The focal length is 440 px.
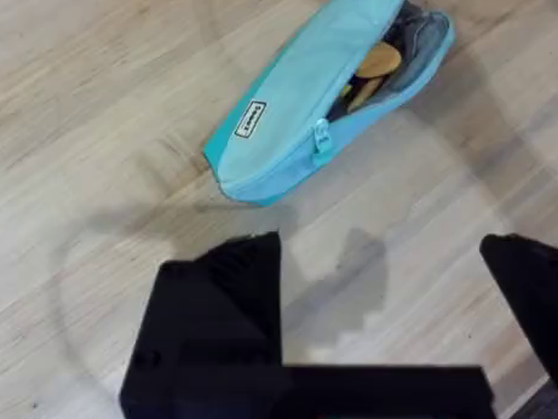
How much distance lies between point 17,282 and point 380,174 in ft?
1.06

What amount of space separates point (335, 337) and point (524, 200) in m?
0.24

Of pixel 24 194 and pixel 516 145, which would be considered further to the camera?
pixel 516 145

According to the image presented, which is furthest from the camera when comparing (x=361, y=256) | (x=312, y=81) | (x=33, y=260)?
(x=361, y=256)

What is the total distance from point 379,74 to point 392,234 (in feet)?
0.48

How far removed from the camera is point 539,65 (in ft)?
1.51

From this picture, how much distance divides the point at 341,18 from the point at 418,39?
7.3cm

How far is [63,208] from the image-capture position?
36.3 centimetres

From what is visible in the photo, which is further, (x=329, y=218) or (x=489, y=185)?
(x=489, y=185)

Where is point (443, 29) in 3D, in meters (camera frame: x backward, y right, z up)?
(-0.362, 0.136, 0.148)

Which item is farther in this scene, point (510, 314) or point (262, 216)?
point (510, 314)

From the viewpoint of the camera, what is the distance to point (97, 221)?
1.204 feet

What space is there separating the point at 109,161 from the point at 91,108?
0.156ft

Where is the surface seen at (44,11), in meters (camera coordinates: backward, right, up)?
(-0.372, -0.197, 0.166)

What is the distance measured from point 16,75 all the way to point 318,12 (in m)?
0.26

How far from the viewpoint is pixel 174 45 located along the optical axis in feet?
1.28

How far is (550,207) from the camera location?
1.474 feet

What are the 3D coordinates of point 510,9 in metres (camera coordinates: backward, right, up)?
(-0.458, 0.241, 0.209)

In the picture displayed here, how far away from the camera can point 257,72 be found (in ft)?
1.32

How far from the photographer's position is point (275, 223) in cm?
39.5

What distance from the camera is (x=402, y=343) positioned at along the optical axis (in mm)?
408

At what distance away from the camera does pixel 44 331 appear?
35.3cm

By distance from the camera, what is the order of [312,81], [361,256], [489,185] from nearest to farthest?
[312,81]
[361,256]
[489,185]
